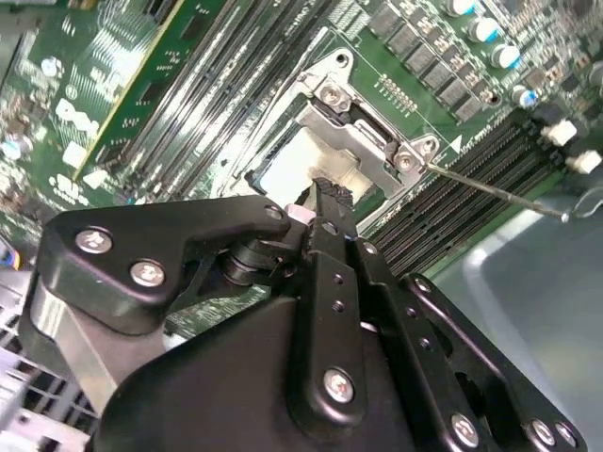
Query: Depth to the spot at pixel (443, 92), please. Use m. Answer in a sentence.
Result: The camera sees the spot at pixel (443, 92) at a depth of 0.155 m.
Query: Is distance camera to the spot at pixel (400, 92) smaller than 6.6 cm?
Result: no
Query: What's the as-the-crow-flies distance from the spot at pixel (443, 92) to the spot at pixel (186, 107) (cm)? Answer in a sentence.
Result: The real-world distance between the spot at pixel (443, 92) and the spot at pixel (186, 107) is approximately 11.1 cm.
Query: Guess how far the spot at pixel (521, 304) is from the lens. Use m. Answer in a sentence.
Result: Seen from the camera, the spot at pixel (521, 304) lies at a depth of 0.166 m.
